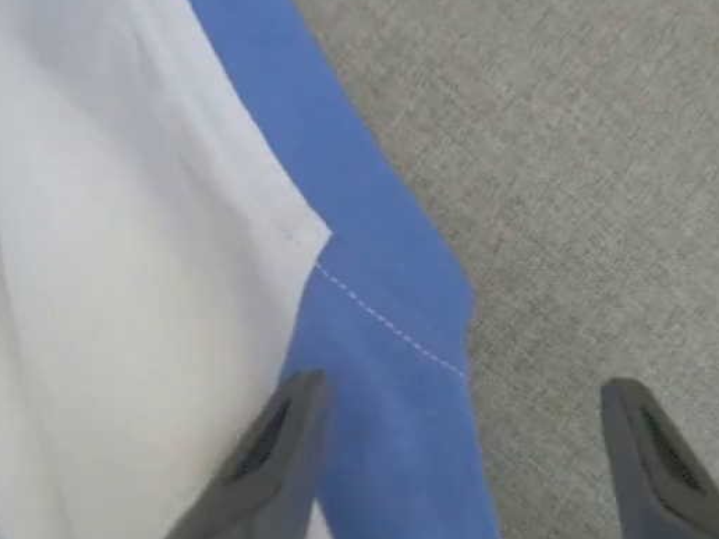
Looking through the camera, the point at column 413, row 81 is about 14.8 centimetres away.
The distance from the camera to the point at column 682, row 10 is 15.4 centimetres.
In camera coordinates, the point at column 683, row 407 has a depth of 13.9 centimetres.
